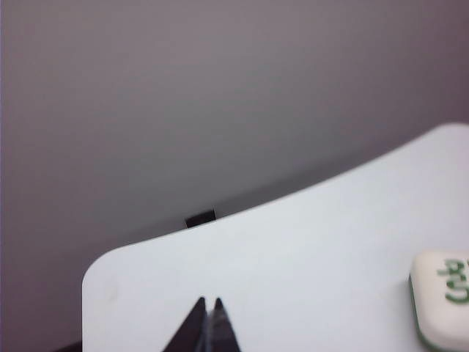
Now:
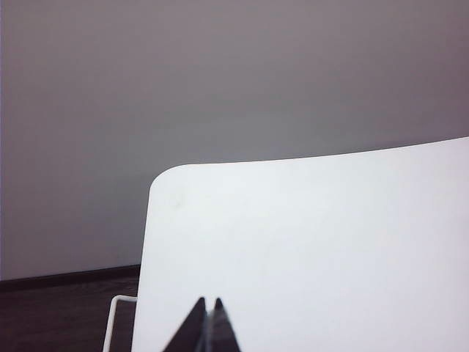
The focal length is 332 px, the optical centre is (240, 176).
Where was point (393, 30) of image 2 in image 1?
[288, 75]
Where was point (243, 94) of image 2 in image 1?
[167, 153]
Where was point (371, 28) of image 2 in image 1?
[268, 77]
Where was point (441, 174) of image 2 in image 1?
[343, 212]
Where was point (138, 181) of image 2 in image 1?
[78, 255]
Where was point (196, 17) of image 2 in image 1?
[103, 96]
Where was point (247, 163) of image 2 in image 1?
[175, 237]
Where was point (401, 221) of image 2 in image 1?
[314, 269]
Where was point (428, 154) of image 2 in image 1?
[331, 194]
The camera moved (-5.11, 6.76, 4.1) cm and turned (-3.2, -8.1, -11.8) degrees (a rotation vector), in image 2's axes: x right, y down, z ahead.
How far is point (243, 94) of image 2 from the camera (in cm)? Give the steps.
Same point in image 1: (167, 153)
Lens distortion: small
Without the rotation = (167, 153) rotated by (3.2, 8.1, 11.8) degrees = (222, 125)
Shift in y = 125 - 94 = 31 px
Pixels from centre = 125 - 176 = -51 px
Depth = (focal length * move down - pixels from centre * move ahead) / shift = (332 * 6.76 - (-51) * 4.1) / 31 = (2244.32 - (-209.1)) / 31 = 2453.42 / 31 = 79.1 cm
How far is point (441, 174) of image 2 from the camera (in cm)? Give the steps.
Same point in image 1: (343, 212)
Lens distortion: small
Without the rotation = (343, 212) rotated by (3.2, 8.1, 11.8) degrees = (388, 221)
Shift in x = 388 - 441 = -53 px
Pixels from centre = 388 - 240 = 148 px
Depth = (focal length * move right - pixels from centre * move ahead) / shift = (332 * (-5.11) - 148 * 4.1) / (-53) = (-1696.52 - 606.8) / (-53) = -2303.32 / (-53) = 43.5 cm
